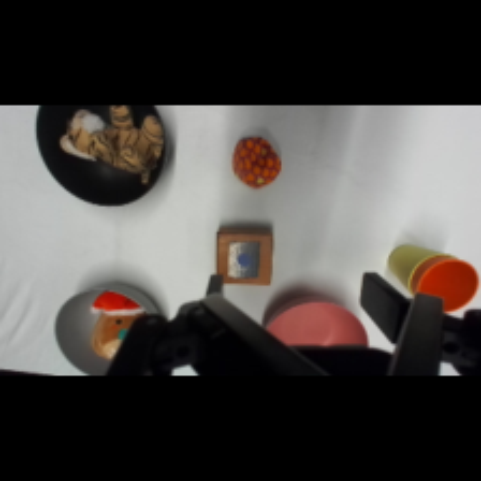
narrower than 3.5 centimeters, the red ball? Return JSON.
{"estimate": false}
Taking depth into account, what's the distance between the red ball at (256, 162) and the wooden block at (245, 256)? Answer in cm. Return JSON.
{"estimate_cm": 14.4}
